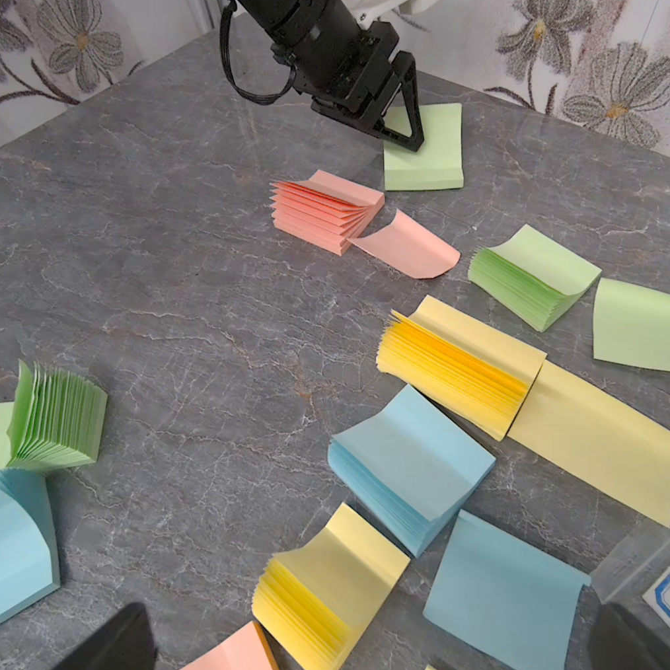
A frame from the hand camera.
If this photo were rotated 90 degrees clockwise, would the loose pink page at [406, 245] be below or above the green page at [647, 328]?
[a] above
[b] below
a
Is it untrue that the green page at [647, 328] is not left of the loose pink page at [406, 245]?
[a] no
[b] yes
a
